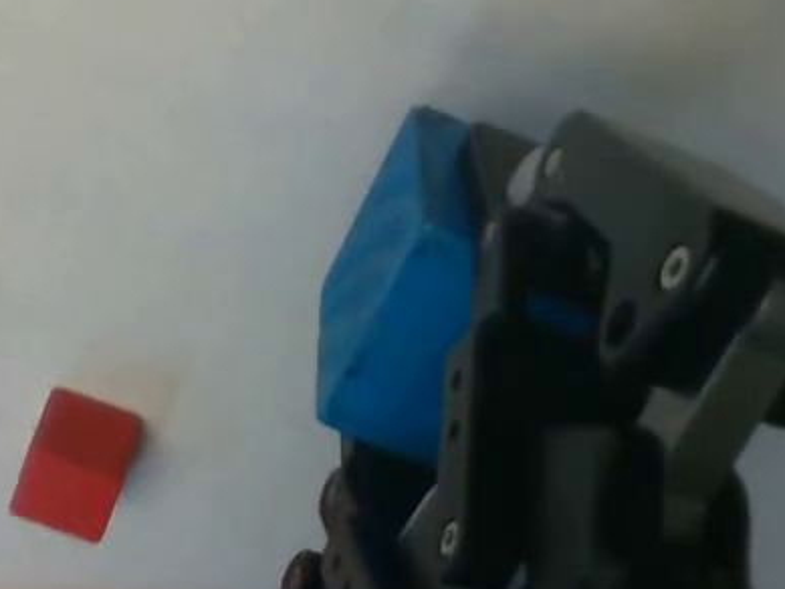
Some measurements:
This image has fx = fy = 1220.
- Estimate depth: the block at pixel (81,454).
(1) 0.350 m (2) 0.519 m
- 1
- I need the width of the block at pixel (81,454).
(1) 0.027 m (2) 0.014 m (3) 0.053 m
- 1
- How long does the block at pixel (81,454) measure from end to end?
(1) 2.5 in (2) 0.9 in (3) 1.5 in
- 3
